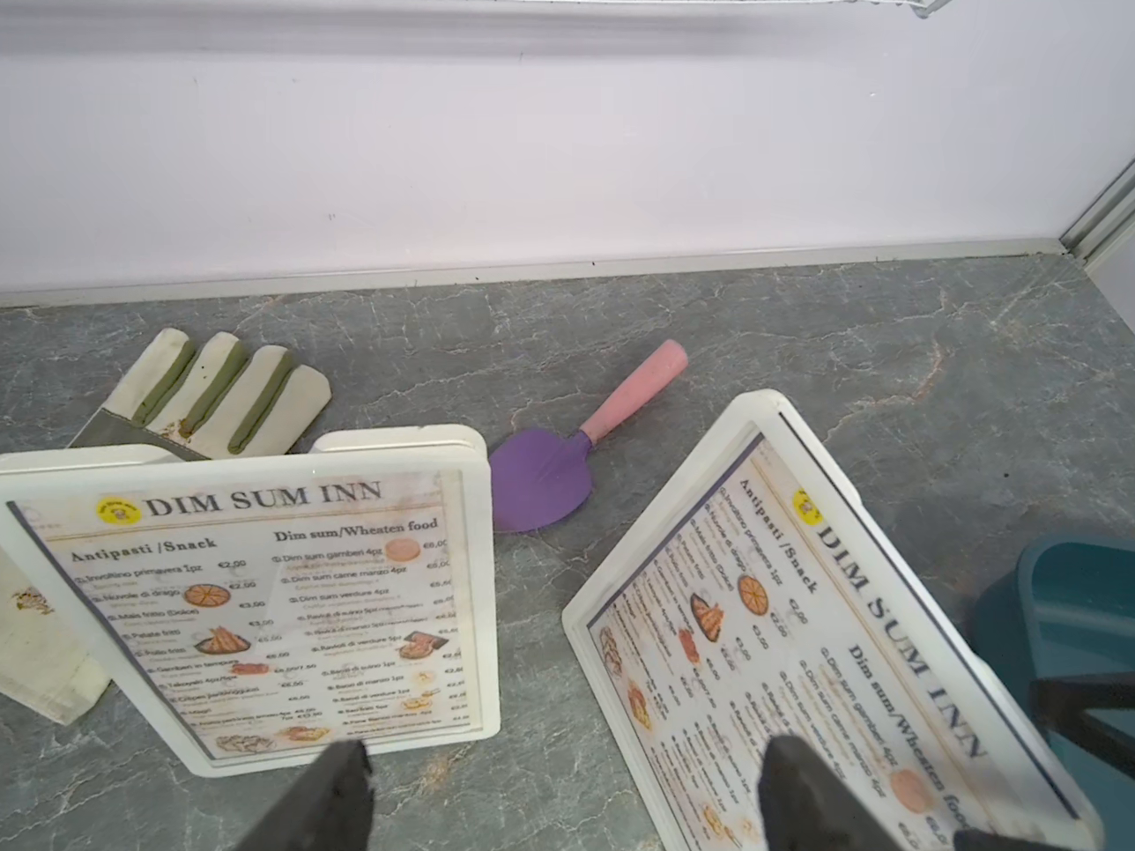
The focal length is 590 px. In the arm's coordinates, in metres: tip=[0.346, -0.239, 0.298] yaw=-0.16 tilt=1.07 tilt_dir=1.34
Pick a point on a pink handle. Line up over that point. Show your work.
Pink handle: pixel (638, 390)
Going straight down, the gripper lands at: (497, 841)
Gap right in the picture ≈ 0.098 m
Gap up in the picture ≈ 0.280 m
Picture right, in the arm's axes = (cos(yaw), sin(yaw)) = (cos(-0.16), sin(-0.16)) = (0.987, -0.159)
Picture up, in the arm's axes = (-sin(yaw), cos(yaw)) = (0.159, 0.987)
Move = gap right * picture right + gap up * picture up = 0.098 * (0.987, -0.159) + 0.280 * (0.159, 0.987) = (0.141, 0.261) m
New position = tip + move = (0.346, -0.239) + (0.141, 0.261) = (0.487, 0.022) m
Distance to move = sqrt(0.141^2 + 0.261^2) = 0.297 m
Lined up before moving (within 0.02 m)? 0.297 >= 0.02, so no
